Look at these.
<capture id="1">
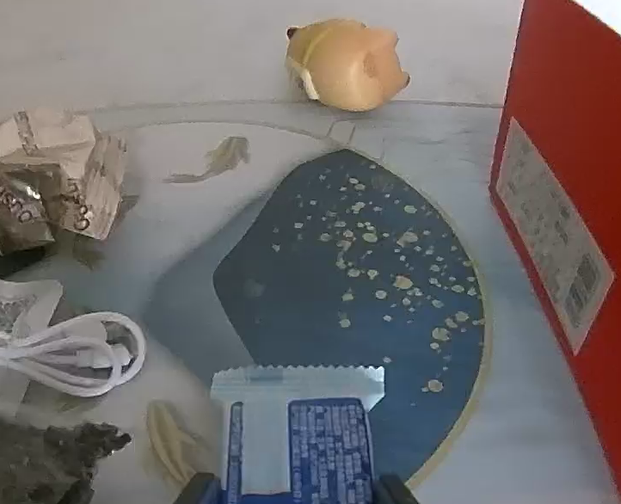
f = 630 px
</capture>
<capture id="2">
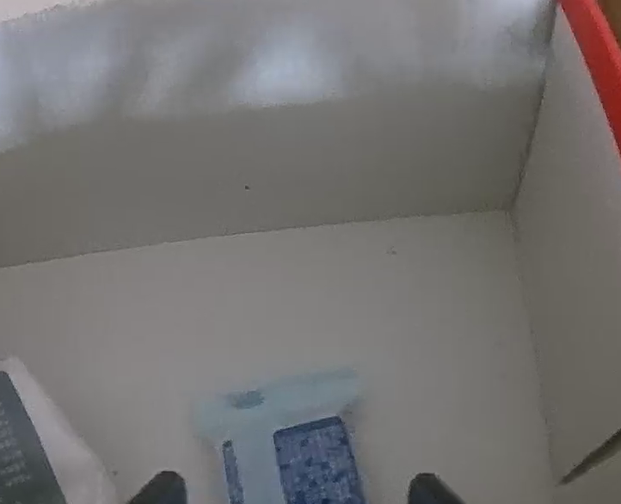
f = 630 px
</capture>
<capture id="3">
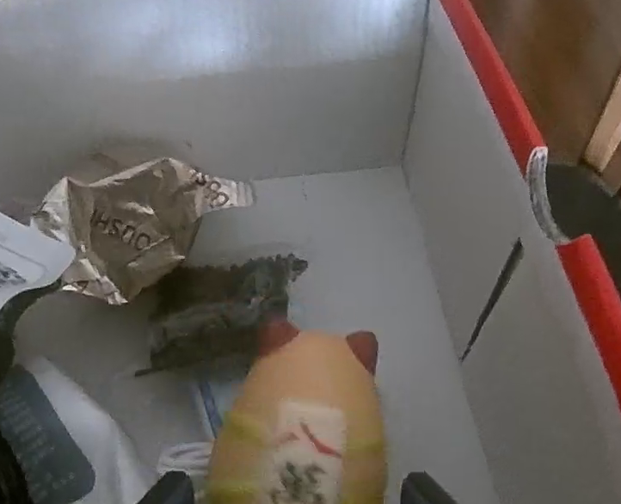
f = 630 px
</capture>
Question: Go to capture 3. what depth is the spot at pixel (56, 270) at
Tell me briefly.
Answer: 19.4 cm from the camera.

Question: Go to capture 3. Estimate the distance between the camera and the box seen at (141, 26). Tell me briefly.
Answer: About 21.0 cm.

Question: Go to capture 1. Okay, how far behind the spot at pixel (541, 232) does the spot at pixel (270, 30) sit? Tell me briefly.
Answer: Depth difference is 18.1 cm.

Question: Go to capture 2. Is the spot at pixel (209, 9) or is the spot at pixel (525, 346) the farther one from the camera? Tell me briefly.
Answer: Probably the spot at pixel (525, 346).

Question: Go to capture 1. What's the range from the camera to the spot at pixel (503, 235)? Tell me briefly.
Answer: It's roughly 24.7 cm from the lens.

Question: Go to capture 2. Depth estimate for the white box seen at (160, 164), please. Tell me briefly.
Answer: Depth: 18.9 cm.

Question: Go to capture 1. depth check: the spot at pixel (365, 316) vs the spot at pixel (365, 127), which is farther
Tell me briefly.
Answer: The more distant is the spot at pixel (365, 127).

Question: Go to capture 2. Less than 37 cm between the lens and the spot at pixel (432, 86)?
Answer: yes

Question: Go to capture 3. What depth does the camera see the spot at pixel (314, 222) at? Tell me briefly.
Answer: About 25.9 cm from the camera.

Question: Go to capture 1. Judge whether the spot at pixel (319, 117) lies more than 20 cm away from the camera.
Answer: yes

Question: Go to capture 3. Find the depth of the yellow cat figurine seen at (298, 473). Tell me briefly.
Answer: Maybe 13.8 cm.

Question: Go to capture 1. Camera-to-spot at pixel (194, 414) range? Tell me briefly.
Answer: 18.1 cm, roughly.

